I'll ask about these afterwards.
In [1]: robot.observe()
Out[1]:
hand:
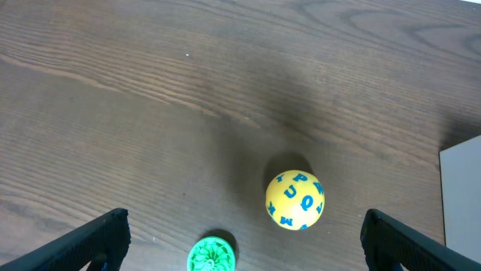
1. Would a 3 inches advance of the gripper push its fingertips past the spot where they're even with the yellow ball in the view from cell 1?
No.
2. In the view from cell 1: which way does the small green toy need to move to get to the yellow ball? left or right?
Right.
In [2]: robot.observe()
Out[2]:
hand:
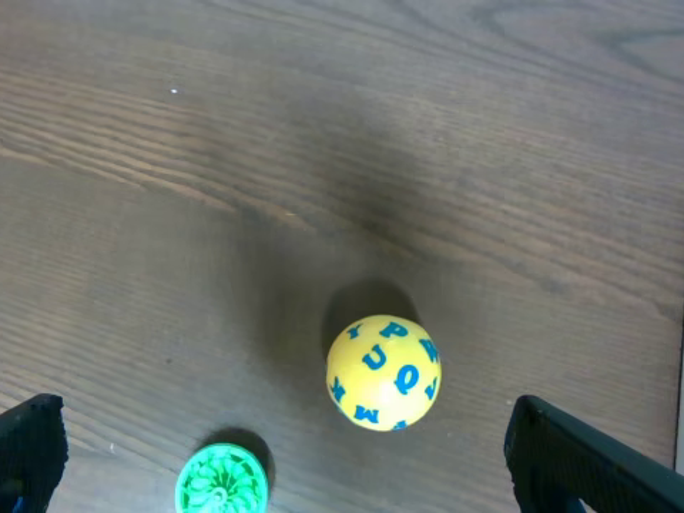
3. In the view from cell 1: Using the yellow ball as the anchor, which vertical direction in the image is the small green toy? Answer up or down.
Down.
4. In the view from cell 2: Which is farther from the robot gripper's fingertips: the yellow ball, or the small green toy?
The small green toy.
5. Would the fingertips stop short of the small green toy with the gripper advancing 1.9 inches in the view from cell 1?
Yes.
